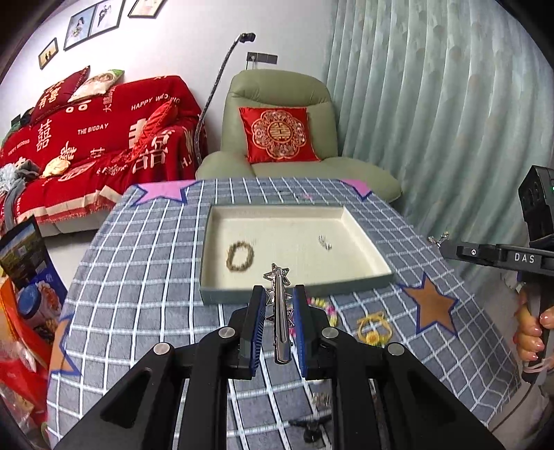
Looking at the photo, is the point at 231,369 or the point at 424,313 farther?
the point at 424,313

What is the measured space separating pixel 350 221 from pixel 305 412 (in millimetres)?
369

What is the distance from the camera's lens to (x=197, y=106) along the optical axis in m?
1.320

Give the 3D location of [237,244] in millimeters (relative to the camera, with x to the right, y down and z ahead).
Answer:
(-71, 12, 354)

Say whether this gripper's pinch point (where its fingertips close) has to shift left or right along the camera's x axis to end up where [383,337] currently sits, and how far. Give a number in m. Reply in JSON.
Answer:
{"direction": "right", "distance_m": 0.138}

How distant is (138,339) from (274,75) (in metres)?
1.527

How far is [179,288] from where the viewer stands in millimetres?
274

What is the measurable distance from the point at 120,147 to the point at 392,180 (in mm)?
1732

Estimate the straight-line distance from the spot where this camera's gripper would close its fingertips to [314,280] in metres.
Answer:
0.198

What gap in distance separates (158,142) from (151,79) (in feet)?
2.889

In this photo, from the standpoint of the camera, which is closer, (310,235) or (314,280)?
(314,280)

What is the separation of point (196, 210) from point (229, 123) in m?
0.964

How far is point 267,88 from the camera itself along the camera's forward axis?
1.132 m

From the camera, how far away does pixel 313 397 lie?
17.9cm

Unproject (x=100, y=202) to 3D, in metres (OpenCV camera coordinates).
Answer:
(-0.891, -0.171, 0.780)

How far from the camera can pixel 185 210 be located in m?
0.433

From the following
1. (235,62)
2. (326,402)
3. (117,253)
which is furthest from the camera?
(235,62)

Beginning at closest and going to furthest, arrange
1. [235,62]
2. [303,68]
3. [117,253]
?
[117,253]
[235,62]
[303,68]

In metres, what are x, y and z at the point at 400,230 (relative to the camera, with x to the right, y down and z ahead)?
(0.305, -0.016, 0.482)

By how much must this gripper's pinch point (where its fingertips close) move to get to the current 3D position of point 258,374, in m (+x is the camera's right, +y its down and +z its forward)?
(-0.023, 0.115, 0.068)

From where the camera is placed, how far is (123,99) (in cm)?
98.9

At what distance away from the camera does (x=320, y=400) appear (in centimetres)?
17.6

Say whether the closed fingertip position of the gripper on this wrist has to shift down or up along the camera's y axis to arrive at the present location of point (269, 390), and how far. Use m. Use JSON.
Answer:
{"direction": "down", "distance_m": 0.128}

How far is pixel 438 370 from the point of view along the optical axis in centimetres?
19.4

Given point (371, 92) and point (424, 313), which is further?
point (371, 92)

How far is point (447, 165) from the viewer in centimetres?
68.1

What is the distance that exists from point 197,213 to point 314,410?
0.411 metres
